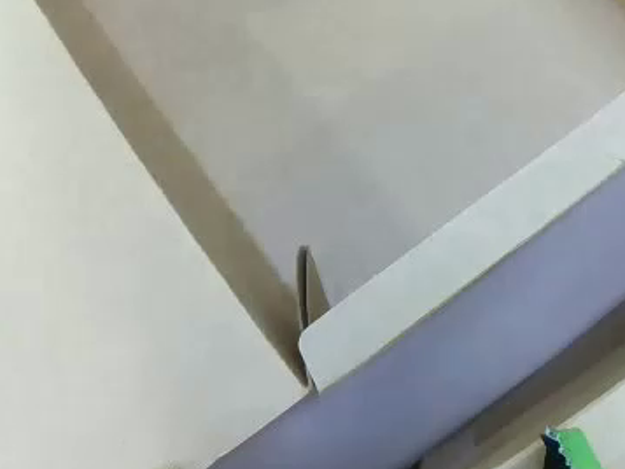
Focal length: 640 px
Q1. Work out how far the point at (512, 58) is from the camera's viewpoint.
A1. 9.5 in

Q2. Looking at this photo, is the point at (107, 34) or the point at (147, 156) farther from where the picture was taken?
A2. the point at (107, 34)

Q3. How far do you reckon the point at (216, 2) is from the point at (107, 34)?
A3. 2.0 in

Q4. Check: the point at (321, 224) nearer than 4 in to camera?
A4. no

Q5. What distance is the point at (216, 2) from the camera at?
A5. 10.4 in

Q6. Depth reading at the point at (62, 261)?
A6. 6.1 in

Q7. What's the camera's distance to the point at (34, 39)?
A7. 6.8 in

